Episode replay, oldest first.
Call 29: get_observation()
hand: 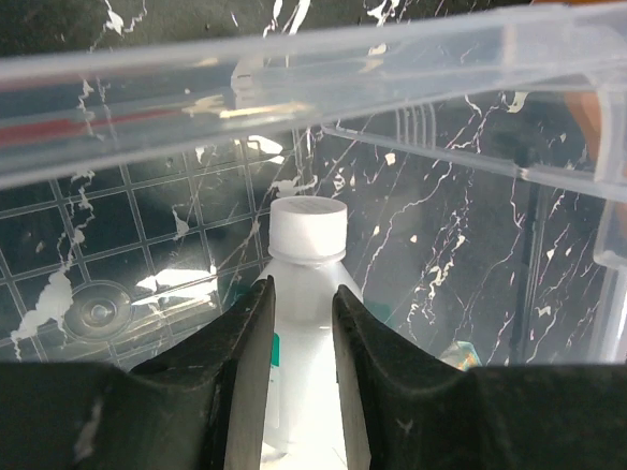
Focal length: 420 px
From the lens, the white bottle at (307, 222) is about 145mm away.
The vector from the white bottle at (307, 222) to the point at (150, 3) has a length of 87mm.
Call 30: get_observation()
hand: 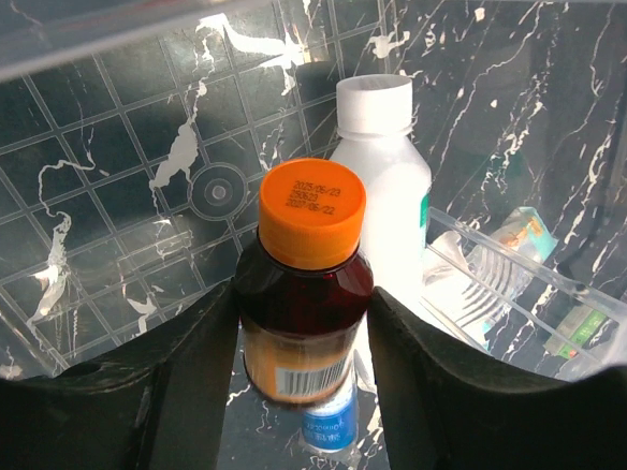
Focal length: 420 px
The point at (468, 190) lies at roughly 250mm from the camera.
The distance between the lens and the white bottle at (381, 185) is 167mm.
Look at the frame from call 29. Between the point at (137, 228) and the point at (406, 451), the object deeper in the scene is the point at (137, 228).
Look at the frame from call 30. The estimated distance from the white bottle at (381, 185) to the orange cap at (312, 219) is 70mm.
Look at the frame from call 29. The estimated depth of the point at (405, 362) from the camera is 80mm.
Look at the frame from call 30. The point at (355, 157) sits 168mm from the camera.
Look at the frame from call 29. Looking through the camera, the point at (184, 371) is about 73mm away.
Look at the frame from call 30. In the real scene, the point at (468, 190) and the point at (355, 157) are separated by 112mm, point to point.
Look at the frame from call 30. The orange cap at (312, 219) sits 104mm from the camera.
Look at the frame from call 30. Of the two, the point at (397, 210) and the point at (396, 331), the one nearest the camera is the point at (396, 331).
